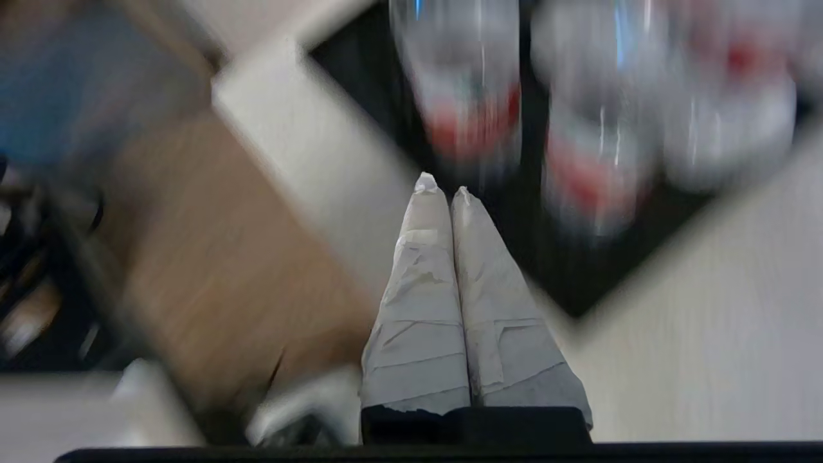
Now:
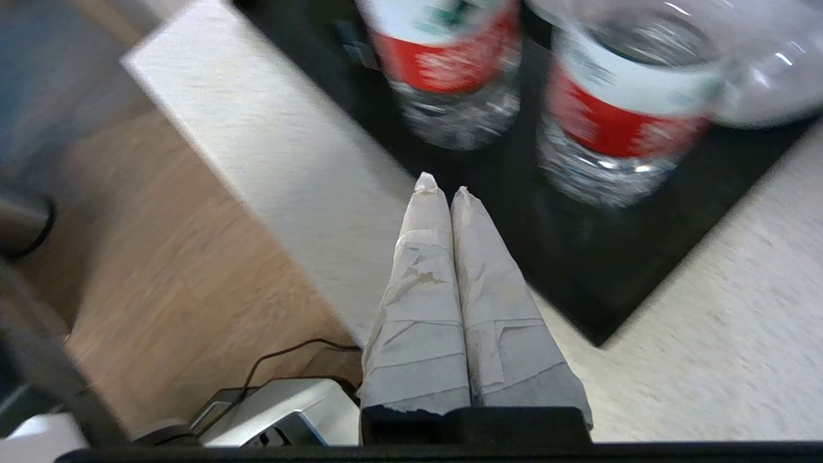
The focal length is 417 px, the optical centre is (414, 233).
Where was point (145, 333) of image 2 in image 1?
[179, 326]
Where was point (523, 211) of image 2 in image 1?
[526, 237]
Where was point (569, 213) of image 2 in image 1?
[562, 241]
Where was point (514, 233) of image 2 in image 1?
[518, 254]
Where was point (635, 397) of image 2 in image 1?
[604, 383]
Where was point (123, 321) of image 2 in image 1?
[159, 314]
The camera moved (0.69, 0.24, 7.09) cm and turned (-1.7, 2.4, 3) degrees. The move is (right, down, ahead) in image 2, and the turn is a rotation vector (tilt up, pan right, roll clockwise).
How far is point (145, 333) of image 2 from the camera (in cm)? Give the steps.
Same point in image 1: (179, 326)
Lens distortion: small
With the camera's turn undone = (179, 326) rotated by (1.7, -2.4, -3) degrees = (162, 328)
Shift in x = 162 − 145 = 17 px
Pixels from centre = 162 − 414 = -252 px
Depth = (focal length × move right − pixels from centre × move ahead) ÷ shift = (417 × 0.69 − (-252) × 7.09) ÷ 17 = (287.73 − (-1786.68)) ÷ 17 = 2074.41 ÷ 17 = 122.0 cm
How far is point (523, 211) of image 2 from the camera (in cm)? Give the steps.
Same point in image 1: (526, 237)
Lens distortion: small
With the camera's turn undone = (526, 237) rotated by (1.7, -2.4, -3) degrees = (507, 219)
Shift in x = 507 − 523 = -16 px
Pixels from centre = 507 − 414 = 93 px
Depth = (focal length × move right − pixels from centre × move ahead) ÷ shift = (417 × 0.69 − 93 × 7.09) ÷ (-16) = (287.73 − 659.37) ÷ (-16) = -371.64 ÷ (-16) = 23.2 cm
